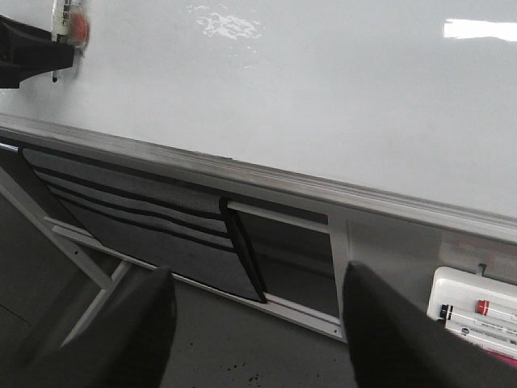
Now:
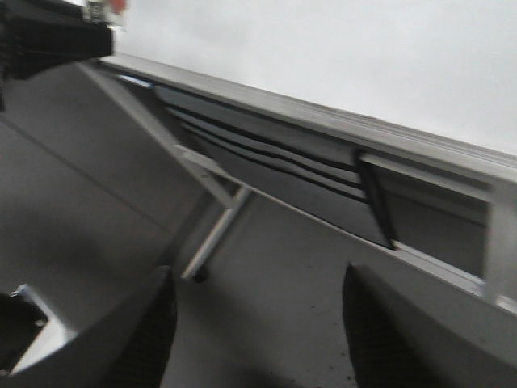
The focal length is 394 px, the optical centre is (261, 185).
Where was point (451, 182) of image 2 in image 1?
[299, 220]
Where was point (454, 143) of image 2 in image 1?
[289, 174]
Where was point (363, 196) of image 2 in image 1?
[232, 244]
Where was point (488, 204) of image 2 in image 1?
[329, 236]
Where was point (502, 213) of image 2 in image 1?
[339, 239]
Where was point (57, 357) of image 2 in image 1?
on the gripper
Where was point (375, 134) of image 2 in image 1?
[230, 172]
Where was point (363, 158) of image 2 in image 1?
[228, 205]
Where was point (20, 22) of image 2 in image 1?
moved
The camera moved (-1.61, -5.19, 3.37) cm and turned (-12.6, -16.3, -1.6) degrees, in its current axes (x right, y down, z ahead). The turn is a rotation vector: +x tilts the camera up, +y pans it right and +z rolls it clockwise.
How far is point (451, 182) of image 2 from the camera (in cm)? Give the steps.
In image 1: (299, 220)
Lens distortion: small
With the camera's turn undone = (299, 220) rotated by (12.6, 16.3, 1.6) degrees = (420, 135)
Shift in y = 135 - 182 = -47 px
Pixels from centre = 135 - 185 = -50 px
Depth = (focal length * move down - pixels from centre * move ahead) / shift = (394 * (-5.19) - (-50) * 3.37) / (-47) = (-2044.86 - (-168.5)) / (-47) = -1876.36 / (-47) = 39.9 cm
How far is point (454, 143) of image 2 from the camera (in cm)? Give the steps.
In image 1: (289, 174)
Lens distortion: small
With the camera's turn undone = (289, 174) rotated by (12.6, 16.3, 1.6) degrees = (412, 84)
Shift in y = 84 - 143 = -59 px
Pixels from centre = 84 - 185 = -101 px
Depth = (focal length * move down - pixels from centre * move ahead) / shift = (394 * (-5.19) - (-101) * 3.37) / (-59) = (-2044.86 - (-340.37)) / (-59) = -1704.49 / (-59) = 28.9 cm
